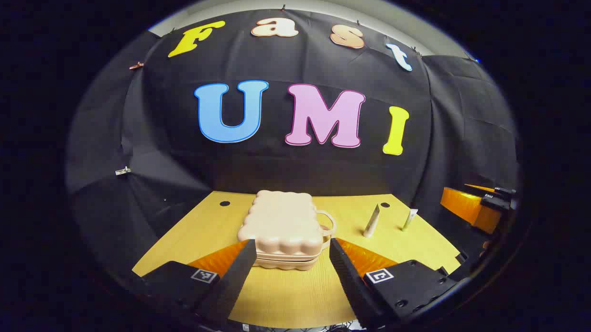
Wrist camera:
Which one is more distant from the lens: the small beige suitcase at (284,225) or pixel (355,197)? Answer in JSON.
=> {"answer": "pixel (355,197)"}
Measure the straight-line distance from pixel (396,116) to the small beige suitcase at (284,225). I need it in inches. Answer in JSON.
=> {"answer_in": 30.3}
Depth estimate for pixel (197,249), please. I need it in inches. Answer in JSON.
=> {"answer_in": 14.2}
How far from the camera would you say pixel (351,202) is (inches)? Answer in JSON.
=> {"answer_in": 29.7}
